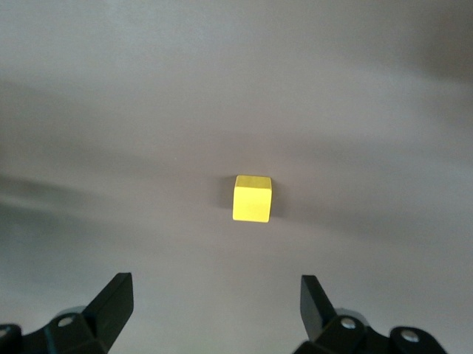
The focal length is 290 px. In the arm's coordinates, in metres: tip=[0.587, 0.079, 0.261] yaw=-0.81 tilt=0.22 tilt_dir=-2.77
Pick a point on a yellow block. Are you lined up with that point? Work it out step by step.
Yellow block: pixel (253, 189)
Going straight down, the gripper lands at: (244, 163)
Error right in the image ≈ 0.015 m
Error up in the image ≈ -0.023 m
Image right, in the arm's axes = (cos(yaw), sin(yaw)) = (cos(-0.81), sin(-0.81)) = (0.689, -0.724)
Image up, in the arm's axes = (-sin(yaw), cos(yaw)) = (0.724, 0.689)
Move = error right * image right + error up * image up = 0.015 * (0.689, -0.724) + (-0.023) * (0.724, 0.689) = (-0.006, -0.027) m
New position = tip + move = (0.587, 0.079) + (-0.006, -0.027) = (0.581, 0.052) m
Distance to move = sqrt((-0.006)^2 + (-0.027)^2) = 0.028 m
Lined up (within 0.02 m)? 0.028 >= 0.02, so no
